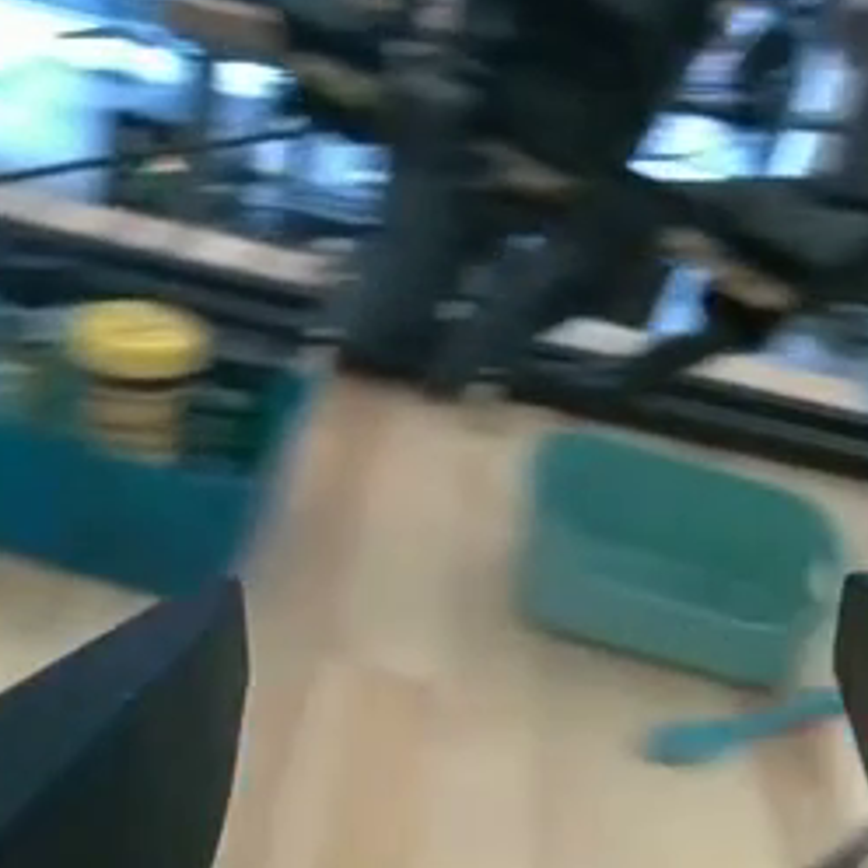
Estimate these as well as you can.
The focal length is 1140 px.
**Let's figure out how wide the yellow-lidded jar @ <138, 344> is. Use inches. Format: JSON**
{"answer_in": 2.0}

